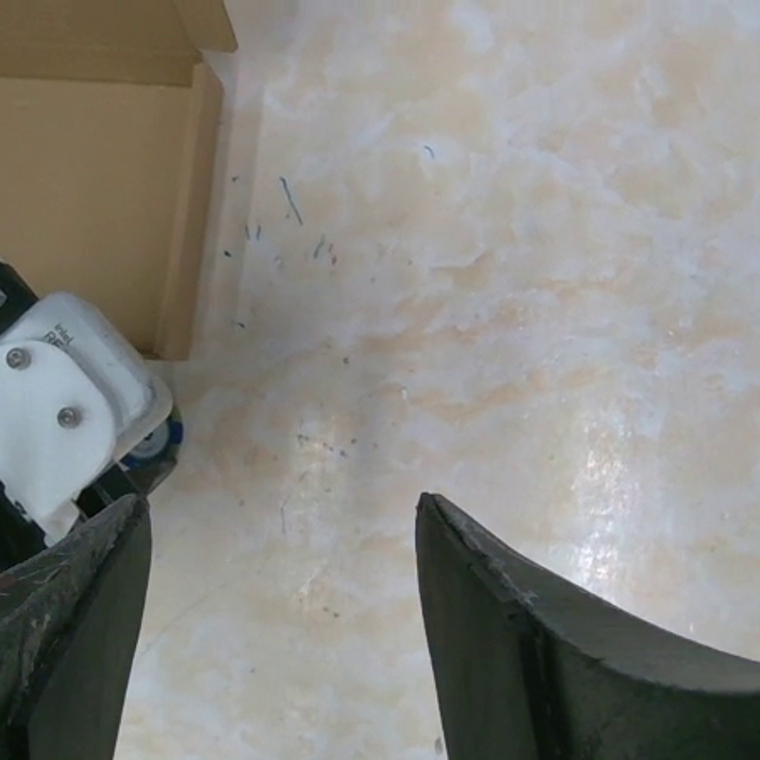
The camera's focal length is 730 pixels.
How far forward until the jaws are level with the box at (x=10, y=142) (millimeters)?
About 259 millimetres.
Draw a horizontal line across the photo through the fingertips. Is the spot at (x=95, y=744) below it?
Yes.
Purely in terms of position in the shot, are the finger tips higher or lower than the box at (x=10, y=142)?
Lower.
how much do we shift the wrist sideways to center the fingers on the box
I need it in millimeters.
Left: 143 millimetres.
